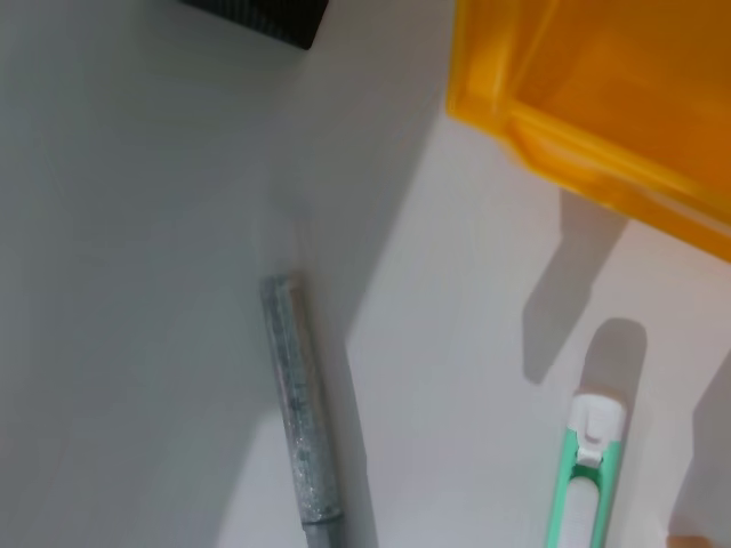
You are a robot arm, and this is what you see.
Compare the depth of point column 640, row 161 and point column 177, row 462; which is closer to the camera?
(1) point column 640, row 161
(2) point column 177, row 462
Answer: 1
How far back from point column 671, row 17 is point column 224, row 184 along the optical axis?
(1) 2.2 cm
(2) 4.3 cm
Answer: 2
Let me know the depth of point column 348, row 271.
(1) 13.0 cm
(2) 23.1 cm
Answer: 2
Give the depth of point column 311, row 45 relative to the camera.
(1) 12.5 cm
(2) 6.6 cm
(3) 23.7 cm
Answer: 3
